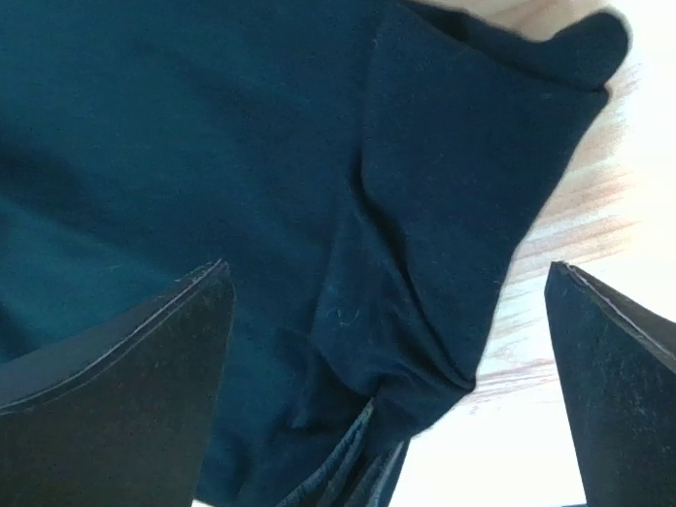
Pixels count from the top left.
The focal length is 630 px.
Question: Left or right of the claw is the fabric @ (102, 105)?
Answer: Left

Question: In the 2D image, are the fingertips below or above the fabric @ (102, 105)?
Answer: Below

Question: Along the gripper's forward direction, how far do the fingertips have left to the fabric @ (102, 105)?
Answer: Approximately 0.090 metres

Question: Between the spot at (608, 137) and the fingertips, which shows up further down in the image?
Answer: The fingertips

